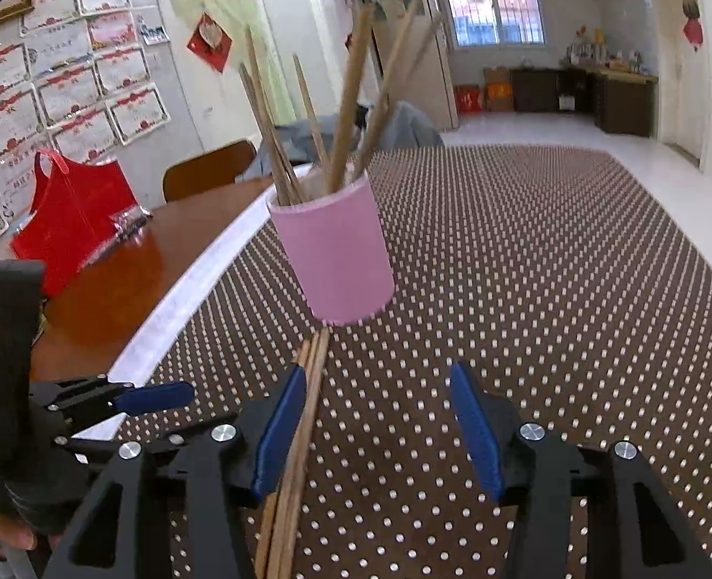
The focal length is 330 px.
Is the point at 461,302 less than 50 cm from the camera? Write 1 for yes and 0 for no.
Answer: 1
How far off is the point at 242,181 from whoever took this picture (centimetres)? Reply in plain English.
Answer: The distance between the lens and the point at 242,181 is 74.5 cm.
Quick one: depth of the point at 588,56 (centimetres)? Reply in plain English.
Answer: The point at 588,56 has a depth from the camera of 277.7 cm.
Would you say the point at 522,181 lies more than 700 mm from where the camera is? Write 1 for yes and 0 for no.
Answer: 0
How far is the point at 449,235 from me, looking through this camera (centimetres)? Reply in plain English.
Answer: Measured from the camera, the point at 449,235 is 33.9 cm away.
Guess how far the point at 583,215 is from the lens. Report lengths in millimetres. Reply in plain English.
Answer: The point at 583,215 has a depth from the camera of 312 mm.
